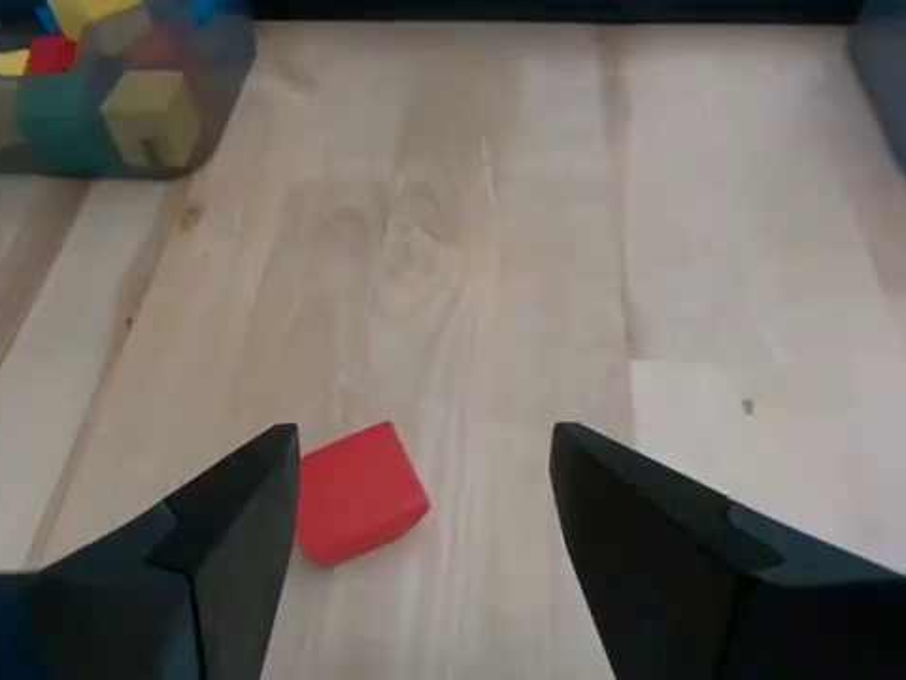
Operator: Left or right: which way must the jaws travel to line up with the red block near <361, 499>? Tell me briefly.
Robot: The red block near <361, 499>? left.
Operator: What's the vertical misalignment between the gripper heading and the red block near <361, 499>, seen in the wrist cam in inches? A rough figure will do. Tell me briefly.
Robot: Target offset 2 inches down.
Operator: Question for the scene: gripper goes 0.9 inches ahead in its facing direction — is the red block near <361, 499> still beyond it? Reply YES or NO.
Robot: YES.
